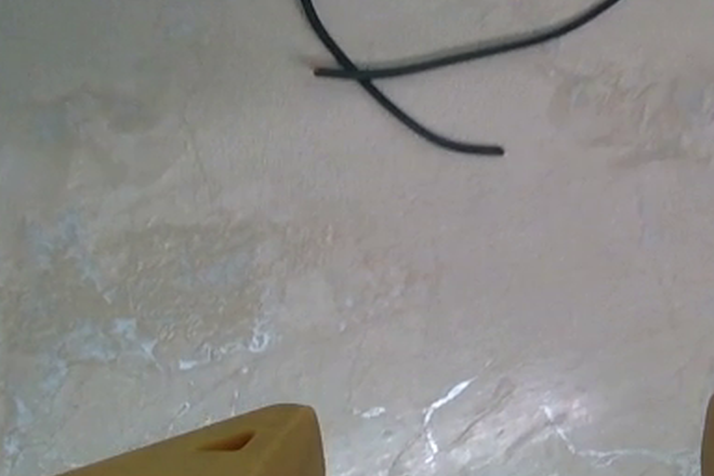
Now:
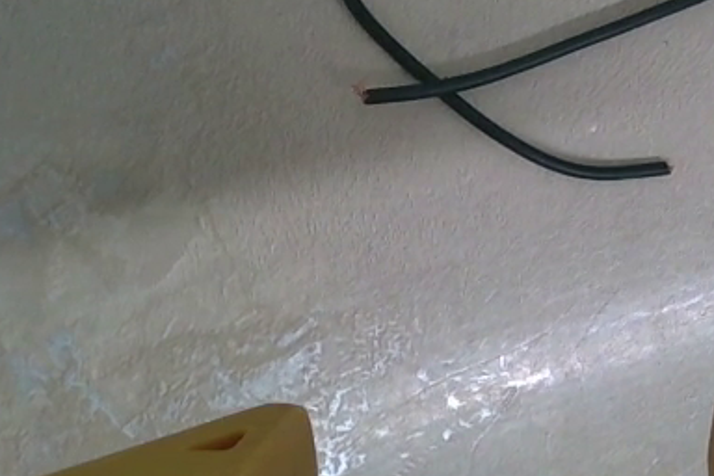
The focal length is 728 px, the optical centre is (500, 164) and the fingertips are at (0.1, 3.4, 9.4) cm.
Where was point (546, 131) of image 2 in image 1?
[426, 116]
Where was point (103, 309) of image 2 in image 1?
[105, 200]
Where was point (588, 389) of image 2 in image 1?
[443, 302]
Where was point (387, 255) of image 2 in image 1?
[314, 187]
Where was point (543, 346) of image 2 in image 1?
[415, 266]
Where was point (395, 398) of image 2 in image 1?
[309, 294]
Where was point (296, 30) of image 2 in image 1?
[271, 27]
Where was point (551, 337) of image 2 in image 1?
[420, 260]
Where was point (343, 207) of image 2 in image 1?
[287, 148]
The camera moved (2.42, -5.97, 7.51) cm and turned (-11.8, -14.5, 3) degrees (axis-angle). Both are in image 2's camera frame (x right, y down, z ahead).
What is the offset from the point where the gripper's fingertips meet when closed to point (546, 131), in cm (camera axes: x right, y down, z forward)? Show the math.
Match in image 1: (426, 116)
Lens distortion: small
Without the rotation = (426, 116) rotated by (11.8, 14.5, -3) degrees = (606, -41)
Shift in y = -41 - 131 = -172 px
Pixels from centre = -41 - 164 = -205 px
Depth = (focal length × move down - pixels from centre × move ahead) / shift = (728 × (-5.97) - (-205) × 7.51) / (-172) = (-4346.16 - (-1539.55)) / (-172) = -2806.61 / (-172) = 16.3 cm
Right of the camera = (x - centre x) × depth / focal length = (546 - 500) × 16.3 / 728 = 1.0 cm
Down from the camera = (y - centre y) × depth / focal length = (131 - 164) × 16.3 / 728 = -0.7 cm
From the fingertips = (right, down, depth) - fingertips = (1.0, -0.7, 16.3) - (0.1, 3.4, 9.4) = (0.9, -4.1, 6.9) cm
Between the fingers? no
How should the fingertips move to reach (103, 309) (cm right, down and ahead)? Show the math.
Match in image 1: (105, 200)
Lens distortion: small
Without the rotation = (105, 200) rotated by (11.8, 14.5, -3) degrees = (315, 67)
Shift in y = 67 - 309 = -242 px
Pixels from centre = 67 - 164 = -97 px
Depth = (focal length × move down - pixels from centre × move ahead) / shift = (728 × (-5.97) - (-97) × 7.51) / (-242) = (-4346.16 - (-728.47)) / (-242) = -3617.69 / (-242) = 14.9 cm
Right of the camera = (x - centre x) × depth / focal length = (103 - 500) × 14.9 / 728 = -8.1 cm
Down from the camera = (y - centre y) × depth / focal length = (309 - 164) × 14.9 / 728 = 3.0 cm
From the fingertips = (right, down, depth) - fingertips = (-8.1, 3.0, 14.9) - (0.1, 3.4, 9.4) = (-8.2, -0.4, 5.5) cm
Between the fingers? no
